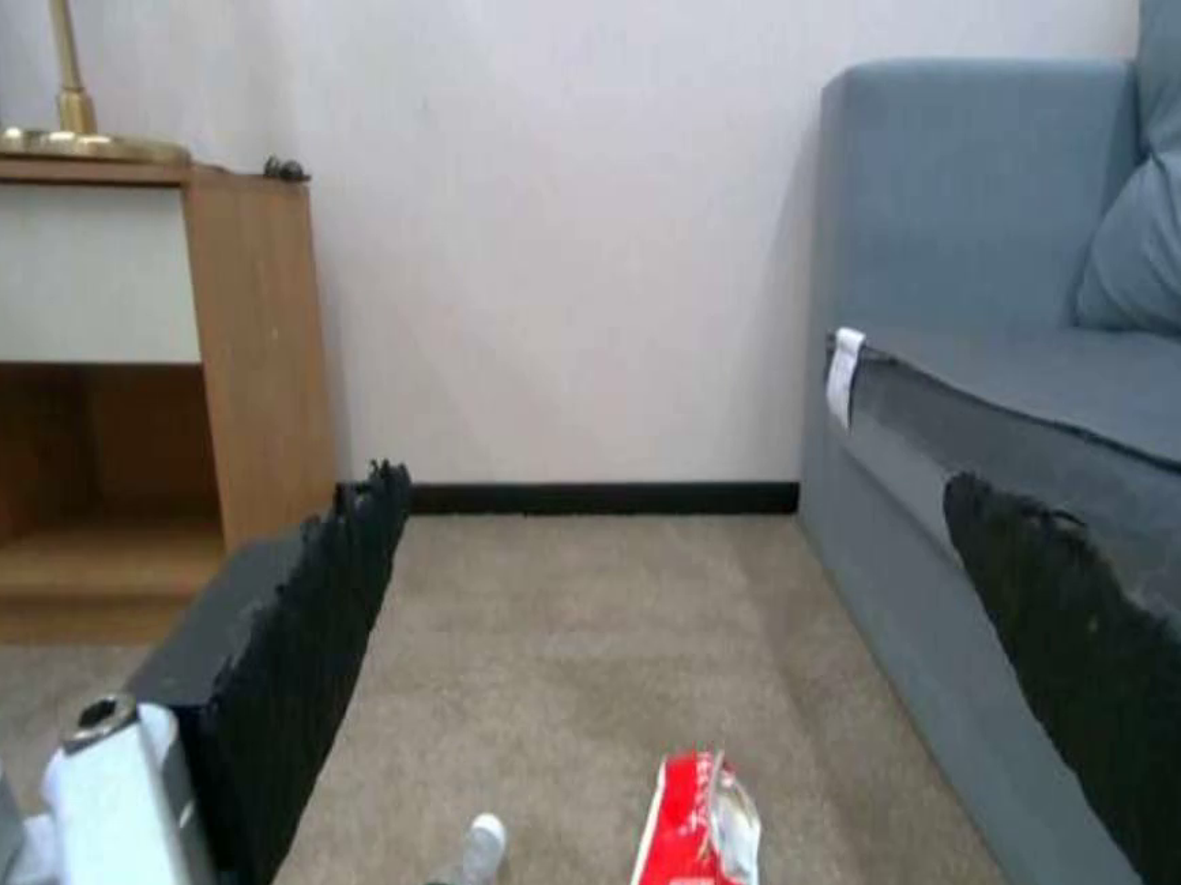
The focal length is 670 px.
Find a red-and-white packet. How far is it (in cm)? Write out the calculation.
Position in the image: (694, 851)
Endpoints: (642, 834), (761, 837)
Span in pixels = √((761 - 642)² + (837 - 834)²) = 119 px
True span ≈ 10.6 cm
Distance from the camera = focal length × true span / span in pixels = 670 × 10.6 / 119 = 59.7 cm
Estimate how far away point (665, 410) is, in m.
1.214
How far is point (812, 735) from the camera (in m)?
0.728
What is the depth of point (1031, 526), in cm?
10.5
